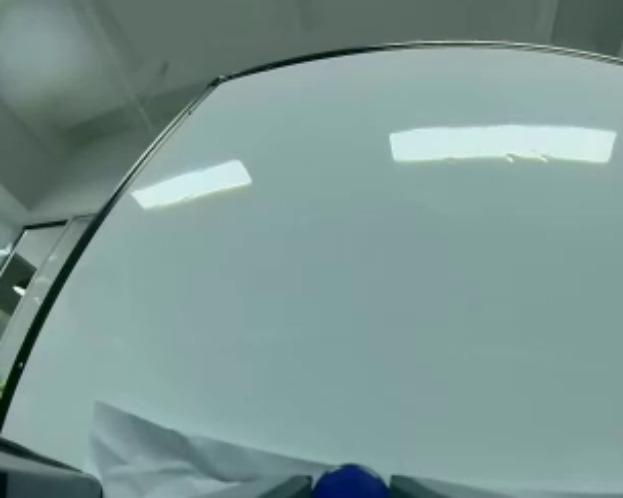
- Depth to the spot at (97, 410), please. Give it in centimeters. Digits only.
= 14.3
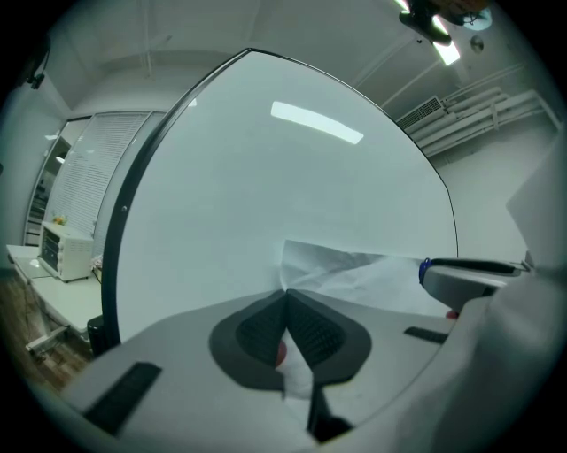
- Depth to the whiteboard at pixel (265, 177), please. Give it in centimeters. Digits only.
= 10.9
